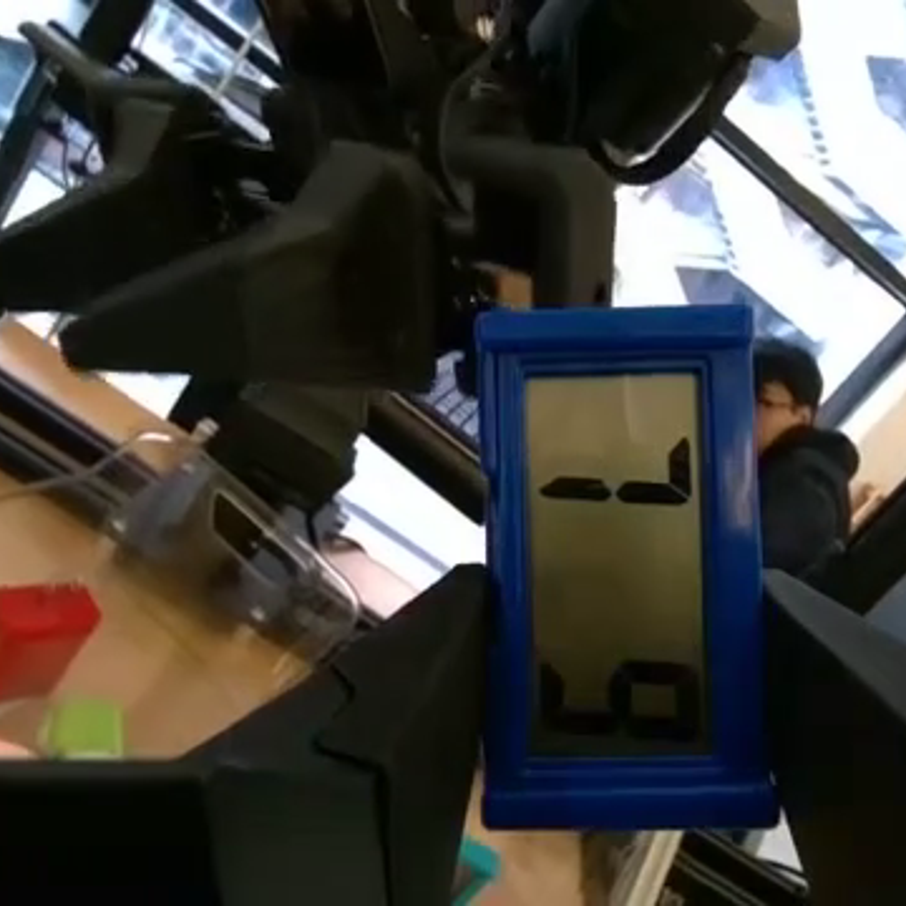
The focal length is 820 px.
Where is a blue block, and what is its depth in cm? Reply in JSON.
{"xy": [620, 592], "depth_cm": 9.6}
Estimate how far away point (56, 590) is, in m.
0.405
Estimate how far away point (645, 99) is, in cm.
23.9
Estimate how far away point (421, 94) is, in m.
0.213
